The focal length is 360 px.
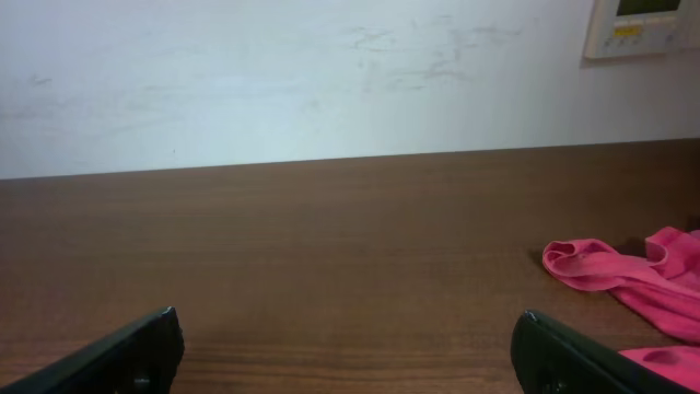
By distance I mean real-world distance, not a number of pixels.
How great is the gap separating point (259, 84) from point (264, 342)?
41.5 centimetres

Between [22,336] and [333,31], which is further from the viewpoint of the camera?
[333,31]

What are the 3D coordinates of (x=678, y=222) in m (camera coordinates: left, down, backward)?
(-0.372, 0.030, -0.394)

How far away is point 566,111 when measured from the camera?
576mm

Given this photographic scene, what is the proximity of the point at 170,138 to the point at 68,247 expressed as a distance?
24.3cm

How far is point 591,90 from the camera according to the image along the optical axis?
0.560m

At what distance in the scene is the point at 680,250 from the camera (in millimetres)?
319

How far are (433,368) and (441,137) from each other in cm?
42.0

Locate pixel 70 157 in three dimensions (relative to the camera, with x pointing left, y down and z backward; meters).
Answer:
(0.510, -0.071, -0.649)

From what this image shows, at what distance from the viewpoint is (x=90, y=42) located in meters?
0.553

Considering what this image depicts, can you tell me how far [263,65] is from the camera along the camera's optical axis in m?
0.561

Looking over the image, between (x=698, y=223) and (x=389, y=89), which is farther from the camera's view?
(x=389, y=89)

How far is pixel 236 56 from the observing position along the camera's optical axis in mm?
556

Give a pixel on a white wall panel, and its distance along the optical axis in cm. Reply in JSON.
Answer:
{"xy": [641, 25], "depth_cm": 51.0}

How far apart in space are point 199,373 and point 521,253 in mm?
326

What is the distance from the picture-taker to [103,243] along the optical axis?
46.0 cm

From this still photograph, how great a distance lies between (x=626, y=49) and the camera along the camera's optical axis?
1.725 feet

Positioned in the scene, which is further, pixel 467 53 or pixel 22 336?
pixel 467 53
